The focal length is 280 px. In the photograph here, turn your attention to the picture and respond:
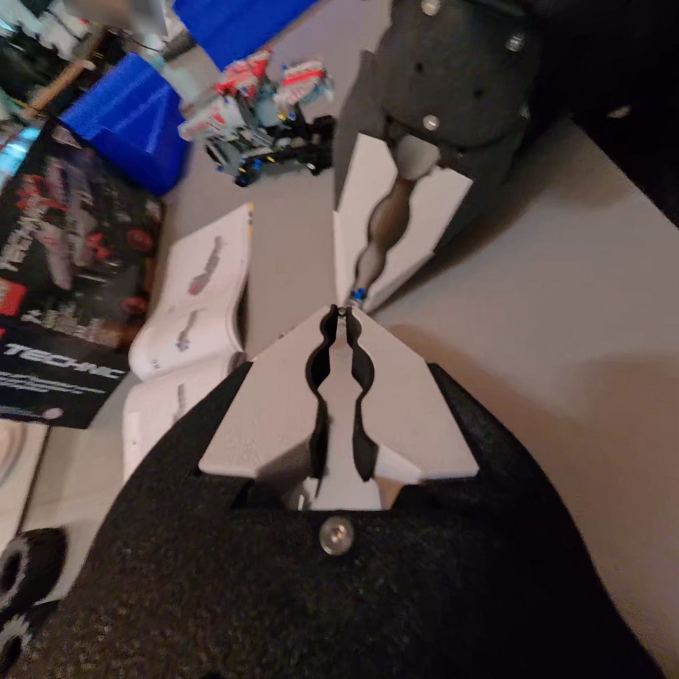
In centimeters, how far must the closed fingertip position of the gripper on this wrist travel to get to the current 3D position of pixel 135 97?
62.5

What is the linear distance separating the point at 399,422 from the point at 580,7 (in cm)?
24.7

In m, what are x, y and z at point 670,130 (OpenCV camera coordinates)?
(0.199, -0.126, 0.172)

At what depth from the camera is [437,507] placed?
0.192 ft

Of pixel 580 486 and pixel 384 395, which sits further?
pixel 580 486

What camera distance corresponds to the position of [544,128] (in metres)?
0.20

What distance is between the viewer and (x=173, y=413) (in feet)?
0.78

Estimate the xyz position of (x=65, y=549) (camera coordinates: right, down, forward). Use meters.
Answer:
(-0.243, 0.186, 0.253)

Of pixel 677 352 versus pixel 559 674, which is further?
pixel 677 352

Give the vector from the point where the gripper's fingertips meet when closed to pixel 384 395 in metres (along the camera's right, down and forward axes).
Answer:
(0.013, 0.031, -0.069)

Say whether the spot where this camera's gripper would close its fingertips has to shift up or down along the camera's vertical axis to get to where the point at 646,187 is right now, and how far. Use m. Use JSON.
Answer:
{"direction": "up", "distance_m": 0.082}

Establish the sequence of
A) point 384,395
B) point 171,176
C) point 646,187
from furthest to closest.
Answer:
1. point 171,176
2. point 646,187
3. point 384,395

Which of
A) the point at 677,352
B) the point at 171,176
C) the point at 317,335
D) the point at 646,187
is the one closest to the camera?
the point at 317,335

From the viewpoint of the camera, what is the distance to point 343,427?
0.615ft

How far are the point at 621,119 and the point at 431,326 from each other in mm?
187

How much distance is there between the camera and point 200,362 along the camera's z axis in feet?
0.85

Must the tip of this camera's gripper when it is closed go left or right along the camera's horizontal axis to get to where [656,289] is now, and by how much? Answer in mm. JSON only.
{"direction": "right", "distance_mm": 160}

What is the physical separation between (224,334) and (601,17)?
314 millimetres

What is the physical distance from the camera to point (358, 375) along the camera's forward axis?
0.346ft

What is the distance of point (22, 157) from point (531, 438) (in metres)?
0.48

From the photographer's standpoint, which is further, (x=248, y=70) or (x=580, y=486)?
(x=248, y=70)

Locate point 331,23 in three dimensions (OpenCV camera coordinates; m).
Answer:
(-0.012, -0.465, 0.420)

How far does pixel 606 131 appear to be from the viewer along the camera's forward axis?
193 millimetres

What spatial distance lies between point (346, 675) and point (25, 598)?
0.36 m

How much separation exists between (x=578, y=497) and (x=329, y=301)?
0.19 m

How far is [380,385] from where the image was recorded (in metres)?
0.09

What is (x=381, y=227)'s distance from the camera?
237mm
